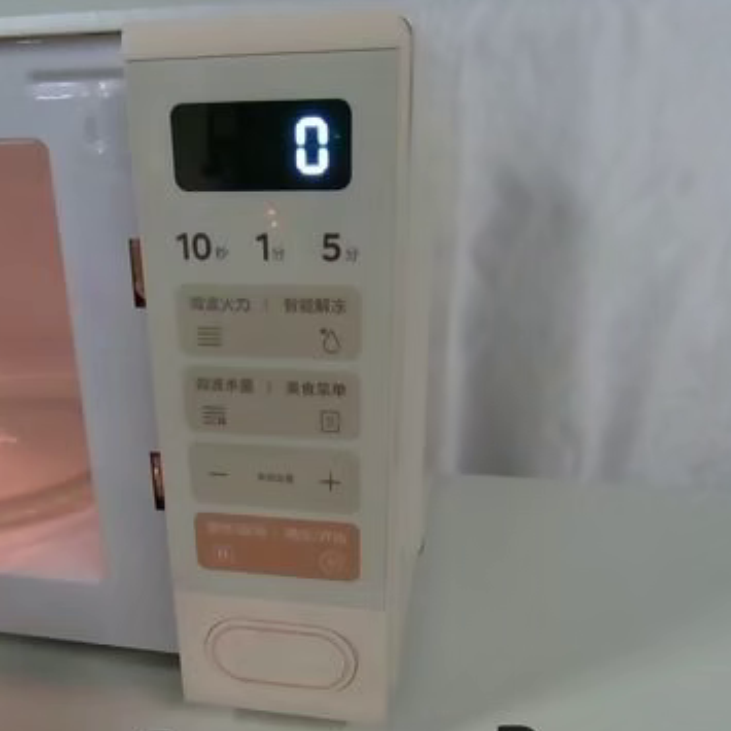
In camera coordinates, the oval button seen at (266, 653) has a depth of 30.7cm.
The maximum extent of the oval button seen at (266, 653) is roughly 5.7cm.
